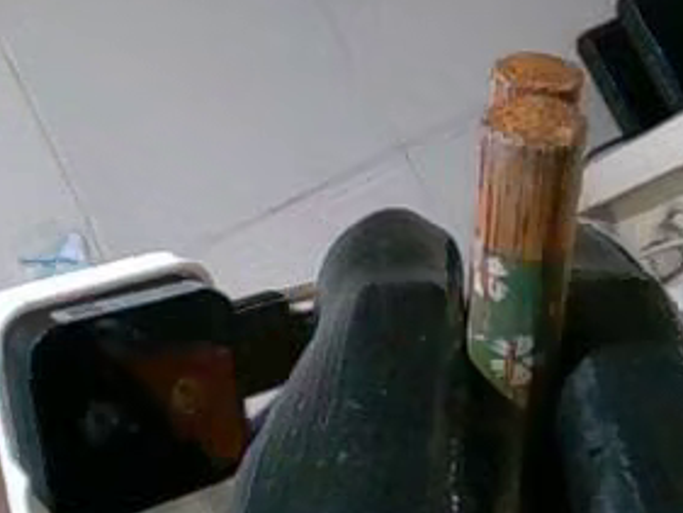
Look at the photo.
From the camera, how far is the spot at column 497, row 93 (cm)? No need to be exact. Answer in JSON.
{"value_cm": 7}
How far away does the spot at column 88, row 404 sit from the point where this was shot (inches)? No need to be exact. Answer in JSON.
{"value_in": 7}
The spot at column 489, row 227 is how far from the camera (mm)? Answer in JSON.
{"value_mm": 68}
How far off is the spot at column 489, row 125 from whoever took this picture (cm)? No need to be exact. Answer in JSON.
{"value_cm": 7}
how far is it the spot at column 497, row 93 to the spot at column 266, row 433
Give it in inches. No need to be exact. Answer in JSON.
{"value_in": 1}
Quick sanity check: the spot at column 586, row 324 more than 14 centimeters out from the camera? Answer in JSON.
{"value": false}
